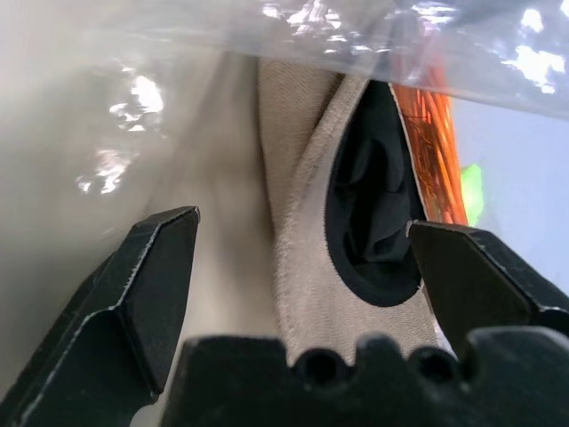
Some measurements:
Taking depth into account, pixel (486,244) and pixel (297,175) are 2.1 inches apart.
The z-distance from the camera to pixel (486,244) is 2.9 inches.
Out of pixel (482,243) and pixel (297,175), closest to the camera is pixel (482,243).
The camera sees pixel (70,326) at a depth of 2.2 inches.
